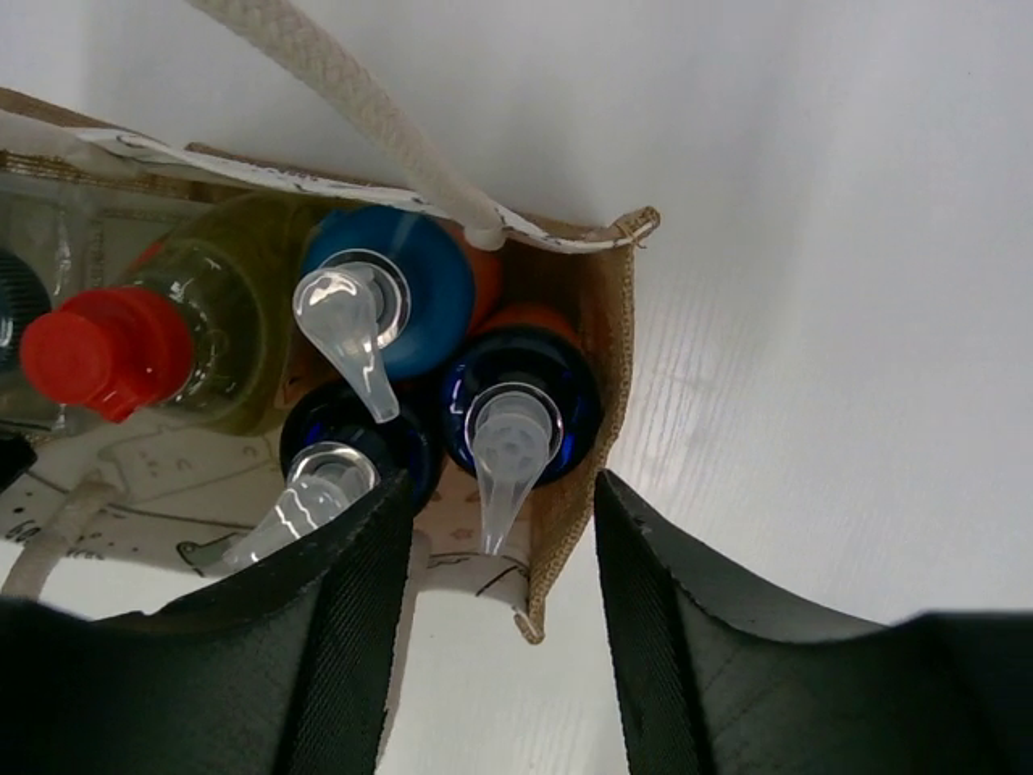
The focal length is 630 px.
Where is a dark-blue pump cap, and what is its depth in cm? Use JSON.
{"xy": [525, 406], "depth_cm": 17.4}
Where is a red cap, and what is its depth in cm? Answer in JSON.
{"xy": [100, 347], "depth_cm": 13.7}
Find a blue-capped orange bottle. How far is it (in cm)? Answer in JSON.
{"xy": [391, 297], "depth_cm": 17.3}
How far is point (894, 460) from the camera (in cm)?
34.9
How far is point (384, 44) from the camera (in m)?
0.309
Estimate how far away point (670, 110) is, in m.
0.313
